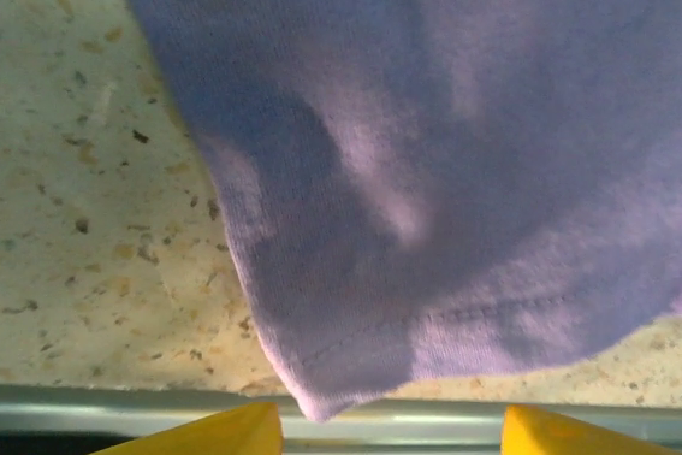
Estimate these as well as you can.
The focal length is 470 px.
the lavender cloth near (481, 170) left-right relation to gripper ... right
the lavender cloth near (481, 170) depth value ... 3.2 in
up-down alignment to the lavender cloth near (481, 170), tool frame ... up 1.9 in
